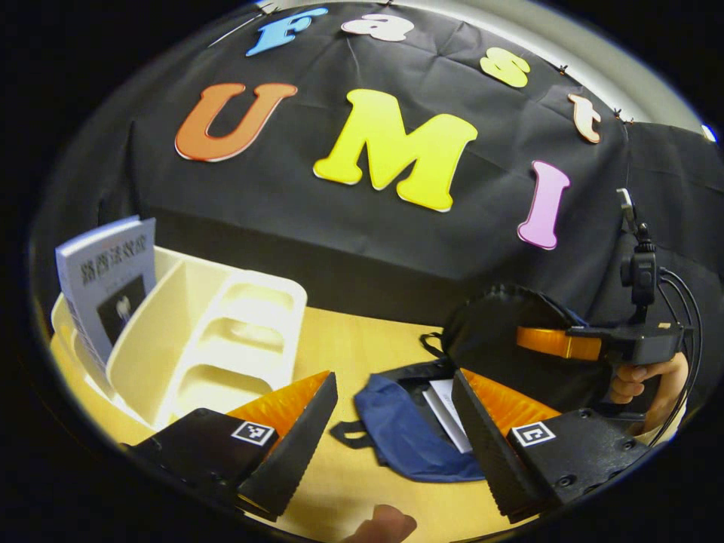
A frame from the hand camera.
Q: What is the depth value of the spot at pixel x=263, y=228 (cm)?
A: Along the camera's viewing axis, the spot at pixel x=263, y=228 is 53.1 centimetres out.
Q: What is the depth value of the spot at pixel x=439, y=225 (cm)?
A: Along the camera's viewing axis, the spot at pixel x=439, y=225 is 60.0 centimetres out.
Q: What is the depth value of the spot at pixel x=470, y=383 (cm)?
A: Along the camera's viewing axis, the spot at pixel x=470, y=383 is 11.3 centimetres out.
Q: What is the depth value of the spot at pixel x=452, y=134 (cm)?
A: Along the camera's viewing axis, the spot at pixel x=452, y=134 is 50.1 centimetres out.
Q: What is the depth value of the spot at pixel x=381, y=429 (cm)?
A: Along the camera's viewing axis, the spot at pixel x=381, y=429 is 25.6 centimetres out.
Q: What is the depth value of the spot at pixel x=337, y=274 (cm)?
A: Along the camera's viewing axis, the spot at pixel x=337, y=274 is 59.6 centimetres out.
